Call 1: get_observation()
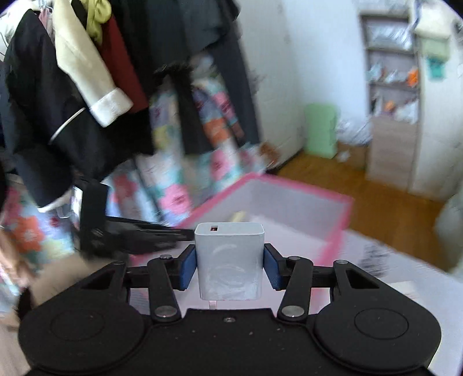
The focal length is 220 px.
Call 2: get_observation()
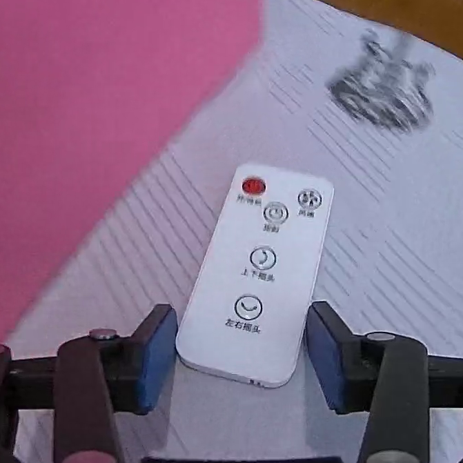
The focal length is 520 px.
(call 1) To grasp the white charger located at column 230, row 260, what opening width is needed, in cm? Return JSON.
{"answer_cm": 3.9}
